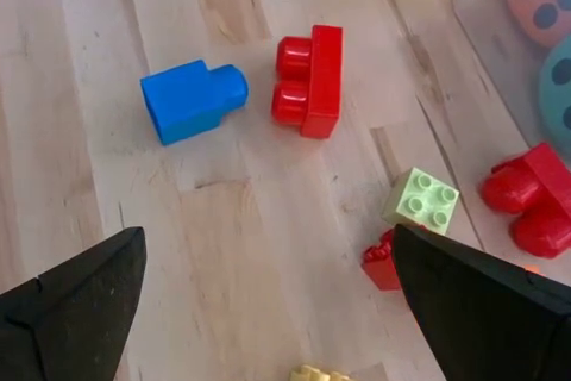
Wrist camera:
Question: From the camera's view, is it untrue that the lime green block at (422, 201) is not to the right of the red block at (308, 62)?
Answer: yes

Question: Would pushing the blue block at (192, 94) toward the red block at (308, 62) send it rightward in this image?
Answer: yes

Question: If the lime green block at (422, 201) is tapped gently on its right side as the camera sees it, so it shifts a bit, are the blue block at (192, 94) and the lime green block at (422, 201) closer together or further apart afterwards?
Answer: closer together

